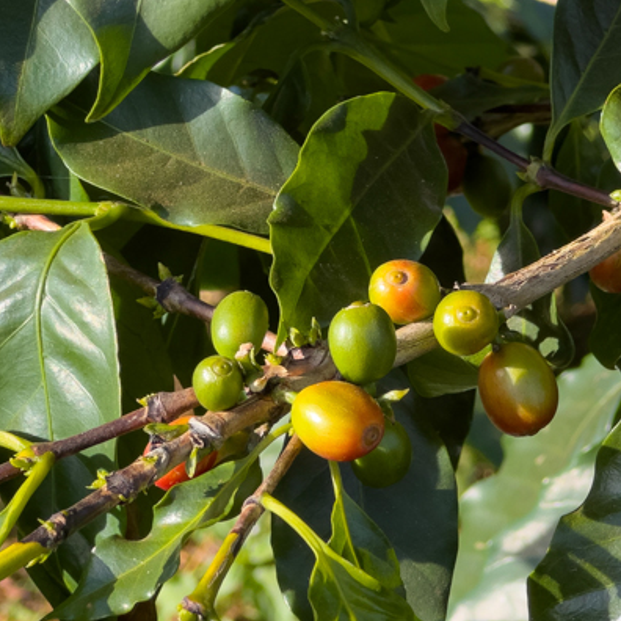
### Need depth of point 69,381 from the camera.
about 25.5 centimeters

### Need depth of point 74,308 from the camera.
about 25.5 centimeters

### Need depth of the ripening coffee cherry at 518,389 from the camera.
about 25.7 centimeters

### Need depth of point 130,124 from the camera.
about 25.2 centimeters

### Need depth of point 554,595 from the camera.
about 24.2 centimeters

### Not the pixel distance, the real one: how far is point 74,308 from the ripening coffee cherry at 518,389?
about 7.7 centimeters

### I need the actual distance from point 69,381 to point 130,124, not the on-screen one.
about 4.5 centimeters

